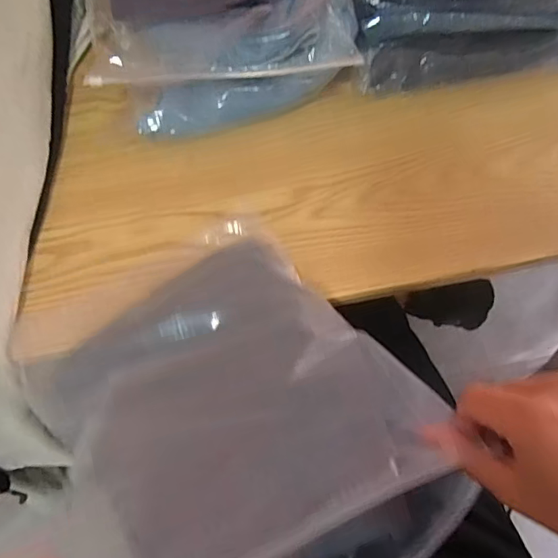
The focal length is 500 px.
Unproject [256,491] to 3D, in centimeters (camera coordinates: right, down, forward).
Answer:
(-1.3, 13.0, 30.0)

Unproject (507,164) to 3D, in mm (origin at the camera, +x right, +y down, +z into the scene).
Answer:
(244, -122, 526)

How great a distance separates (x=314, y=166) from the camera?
53.8cm

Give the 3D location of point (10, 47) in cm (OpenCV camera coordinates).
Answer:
(-30.1, -26.1, 61.4)

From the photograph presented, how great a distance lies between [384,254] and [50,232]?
341mm

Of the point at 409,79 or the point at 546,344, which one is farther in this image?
the point at 546,344

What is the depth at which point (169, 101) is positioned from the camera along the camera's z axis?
56.6 centimetres

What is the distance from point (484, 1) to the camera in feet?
1.681

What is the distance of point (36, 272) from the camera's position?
512mm

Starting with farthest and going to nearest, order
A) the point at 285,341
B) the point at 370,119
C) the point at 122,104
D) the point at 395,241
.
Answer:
the point at 122,104, the point at 370,119, the point at 395,241, the point at 285,341

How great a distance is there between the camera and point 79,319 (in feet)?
1.530

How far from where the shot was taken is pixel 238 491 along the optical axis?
303mm

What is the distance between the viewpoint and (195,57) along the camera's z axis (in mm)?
526

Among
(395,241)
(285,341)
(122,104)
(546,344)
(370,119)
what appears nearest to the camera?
(285,341)

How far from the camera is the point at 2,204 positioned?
1.742ft

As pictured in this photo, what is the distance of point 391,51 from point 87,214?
14.53 inches

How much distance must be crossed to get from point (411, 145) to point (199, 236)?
242mm

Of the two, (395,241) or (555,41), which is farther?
(555,41)

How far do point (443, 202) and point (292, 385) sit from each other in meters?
0.275

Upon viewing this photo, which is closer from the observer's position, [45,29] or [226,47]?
[226,47]

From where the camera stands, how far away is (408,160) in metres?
0.529

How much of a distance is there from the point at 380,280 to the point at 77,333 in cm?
28.1

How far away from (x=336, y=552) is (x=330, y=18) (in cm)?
48.0
